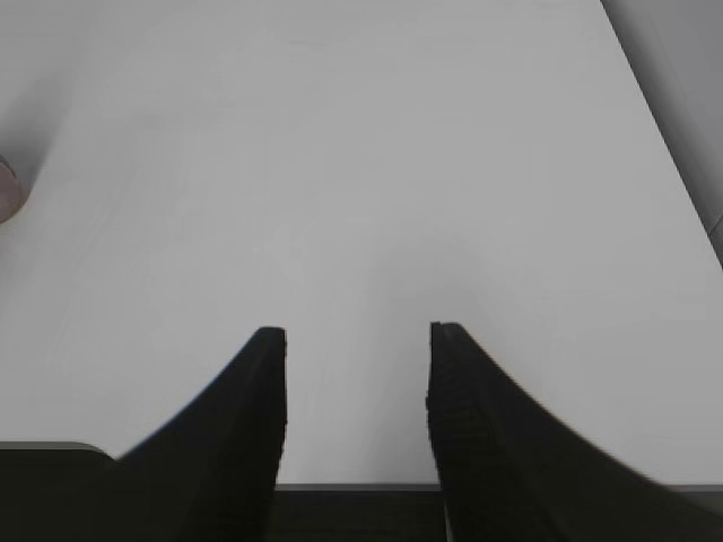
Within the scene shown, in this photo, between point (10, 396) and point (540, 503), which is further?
point (10, 396)

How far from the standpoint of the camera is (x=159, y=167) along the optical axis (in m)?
0.475

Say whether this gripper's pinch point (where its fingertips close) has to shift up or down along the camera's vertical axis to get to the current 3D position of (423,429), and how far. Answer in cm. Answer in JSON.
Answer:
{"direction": "down", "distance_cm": 8.7}

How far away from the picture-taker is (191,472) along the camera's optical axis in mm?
69

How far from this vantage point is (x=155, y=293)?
405mm

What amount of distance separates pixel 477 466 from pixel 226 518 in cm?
3.6

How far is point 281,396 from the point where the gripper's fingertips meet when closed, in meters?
0.018

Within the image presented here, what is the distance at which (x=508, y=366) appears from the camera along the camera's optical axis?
373 mm

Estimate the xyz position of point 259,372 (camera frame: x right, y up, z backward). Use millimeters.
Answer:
(-18, -21, -95)

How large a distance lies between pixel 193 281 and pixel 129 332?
0.182 feet

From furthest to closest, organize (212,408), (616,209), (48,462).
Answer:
(616,209) → (48,462) → (212,408)

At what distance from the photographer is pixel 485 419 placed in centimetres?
8.2

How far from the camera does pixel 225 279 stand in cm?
41.2

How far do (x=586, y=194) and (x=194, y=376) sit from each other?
335mm

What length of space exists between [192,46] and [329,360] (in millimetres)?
376

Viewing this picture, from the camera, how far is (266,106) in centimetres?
52.0

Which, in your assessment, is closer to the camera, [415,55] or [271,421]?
[271,421]

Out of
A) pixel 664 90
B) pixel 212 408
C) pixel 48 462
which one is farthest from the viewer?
pixel 664 90

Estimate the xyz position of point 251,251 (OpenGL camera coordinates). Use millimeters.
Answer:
(-87, -1, -426)

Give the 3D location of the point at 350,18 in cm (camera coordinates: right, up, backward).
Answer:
(-1.4, 25.0, -60.1)

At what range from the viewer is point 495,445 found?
7.5cm

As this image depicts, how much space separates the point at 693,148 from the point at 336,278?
33.4 centimetres

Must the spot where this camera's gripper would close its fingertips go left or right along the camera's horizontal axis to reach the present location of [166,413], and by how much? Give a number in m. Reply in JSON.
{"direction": "left", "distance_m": 0.124}

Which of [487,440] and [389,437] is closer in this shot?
[487,440]

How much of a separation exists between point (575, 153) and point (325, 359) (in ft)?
0.939

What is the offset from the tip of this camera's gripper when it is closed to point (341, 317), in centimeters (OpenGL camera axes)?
(-1.5, -2.3, -27.3)

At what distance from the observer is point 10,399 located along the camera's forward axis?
0.361 meters
